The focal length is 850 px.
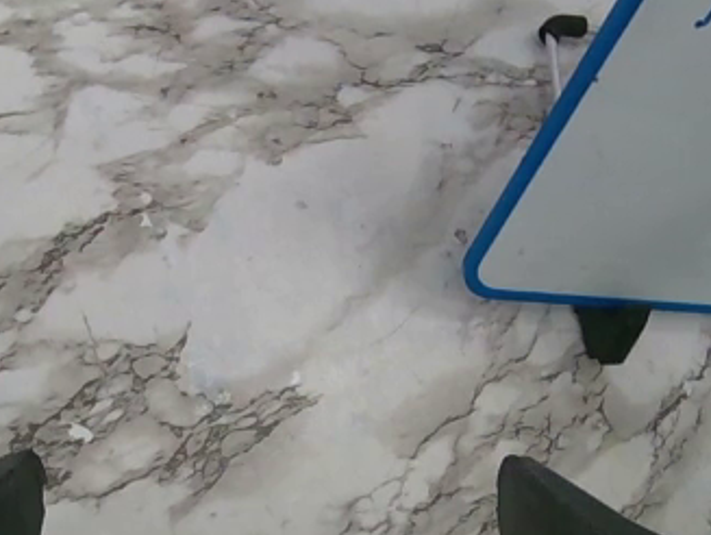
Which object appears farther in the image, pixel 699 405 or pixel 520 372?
pixel 699 405

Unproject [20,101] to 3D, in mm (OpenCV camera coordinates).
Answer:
(-129, -64, 329)

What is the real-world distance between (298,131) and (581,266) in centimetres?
13.1

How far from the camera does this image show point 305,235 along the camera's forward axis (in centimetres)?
35.7

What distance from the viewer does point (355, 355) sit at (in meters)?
0.348

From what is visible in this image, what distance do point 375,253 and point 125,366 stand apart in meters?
0.117

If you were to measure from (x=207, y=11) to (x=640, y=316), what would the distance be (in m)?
0.228

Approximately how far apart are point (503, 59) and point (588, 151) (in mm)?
136

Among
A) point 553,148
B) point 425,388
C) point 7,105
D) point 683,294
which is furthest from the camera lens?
point 683,294

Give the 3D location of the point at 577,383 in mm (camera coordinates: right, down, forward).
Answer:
(99, 53, 385)

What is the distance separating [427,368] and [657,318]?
5.07 inches

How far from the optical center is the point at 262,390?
32.8cm

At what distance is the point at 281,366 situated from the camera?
1.096 feet

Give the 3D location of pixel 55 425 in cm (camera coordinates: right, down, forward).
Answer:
(-10.7, 5.6, 29.4)

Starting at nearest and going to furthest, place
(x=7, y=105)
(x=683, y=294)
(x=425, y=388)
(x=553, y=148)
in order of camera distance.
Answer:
(x=553, y=148), (x=7, y=105), (x=425, y=388), (x=683, y=294)

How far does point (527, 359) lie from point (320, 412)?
10.1 cm

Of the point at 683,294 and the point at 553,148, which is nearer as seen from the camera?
the point at 553,148

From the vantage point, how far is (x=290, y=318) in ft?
1.123

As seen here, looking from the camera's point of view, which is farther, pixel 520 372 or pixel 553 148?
pixel 520 372

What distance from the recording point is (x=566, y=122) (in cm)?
29.4

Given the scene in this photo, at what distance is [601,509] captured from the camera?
110 mm

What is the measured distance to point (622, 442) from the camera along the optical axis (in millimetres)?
385

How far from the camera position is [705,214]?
13.63 inches
